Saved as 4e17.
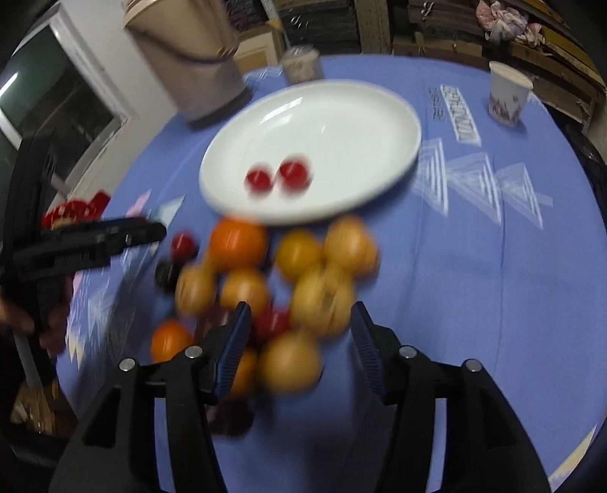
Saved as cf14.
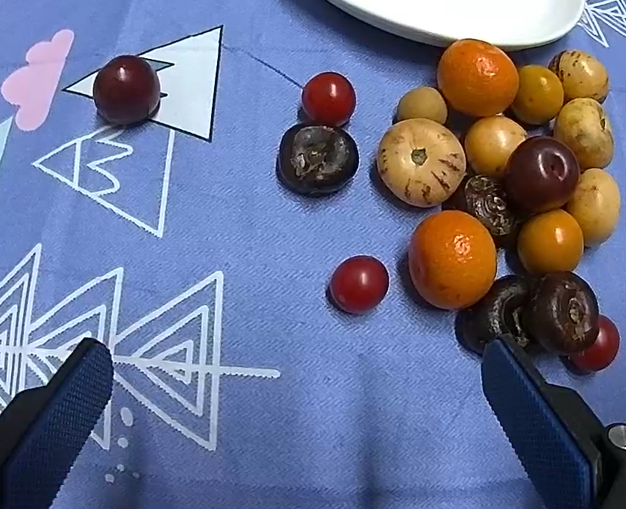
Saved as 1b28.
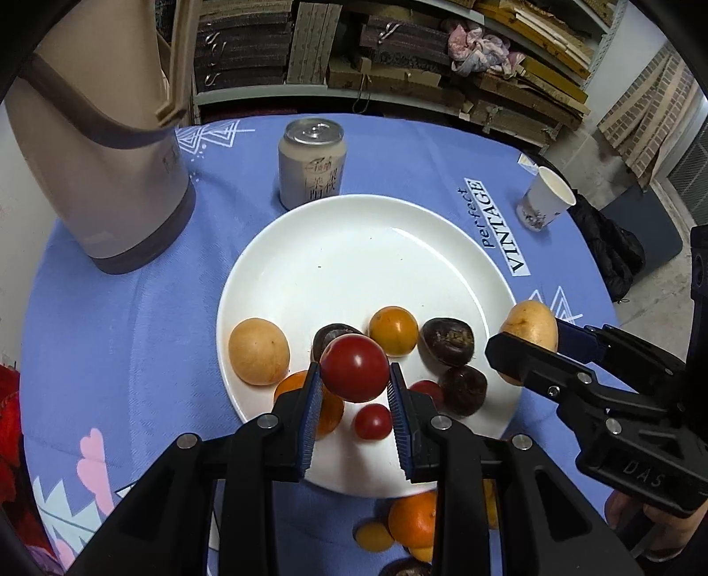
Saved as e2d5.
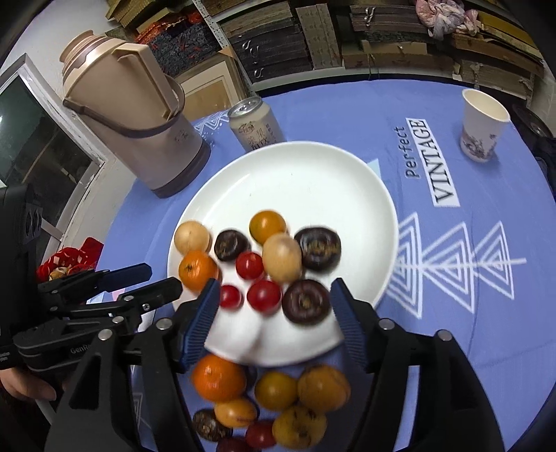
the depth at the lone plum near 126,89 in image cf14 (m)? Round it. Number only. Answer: 0.23
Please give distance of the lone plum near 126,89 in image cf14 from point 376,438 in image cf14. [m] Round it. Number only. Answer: 0.23
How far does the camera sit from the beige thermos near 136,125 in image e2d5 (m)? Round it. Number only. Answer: 0.25
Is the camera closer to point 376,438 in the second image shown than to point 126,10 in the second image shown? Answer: yes
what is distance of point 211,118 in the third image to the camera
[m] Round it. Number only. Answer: 0.89
